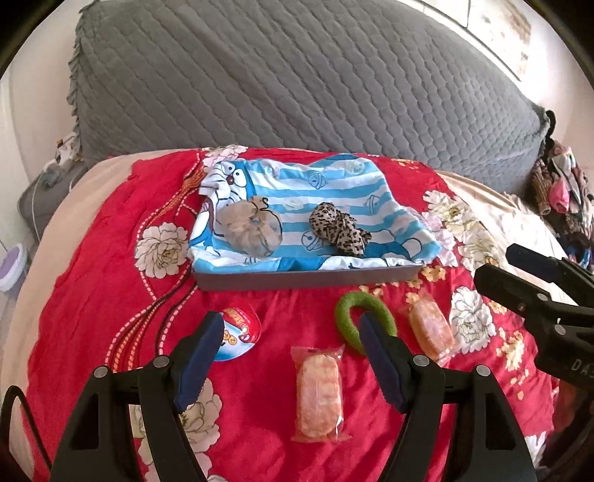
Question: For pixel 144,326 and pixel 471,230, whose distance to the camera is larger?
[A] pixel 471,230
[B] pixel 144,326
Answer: [A]

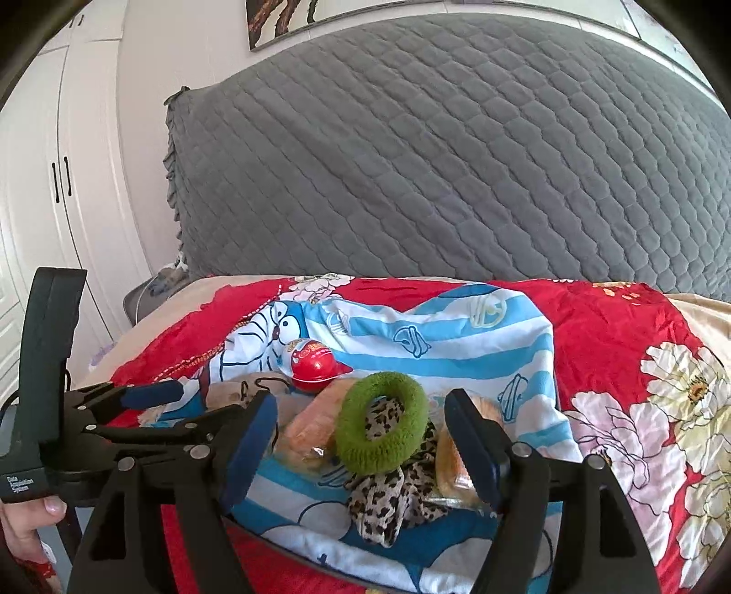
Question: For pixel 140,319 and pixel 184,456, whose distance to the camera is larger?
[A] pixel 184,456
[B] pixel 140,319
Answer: [B]

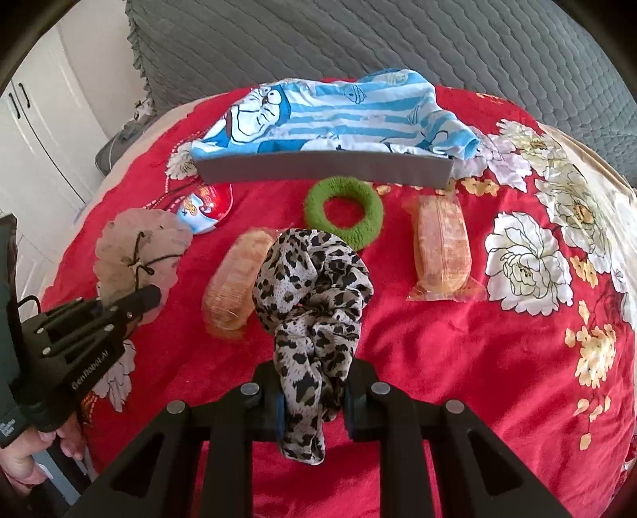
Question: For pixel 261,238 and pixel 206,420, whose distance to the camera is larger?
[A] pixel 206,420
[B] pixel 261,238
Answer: [B]

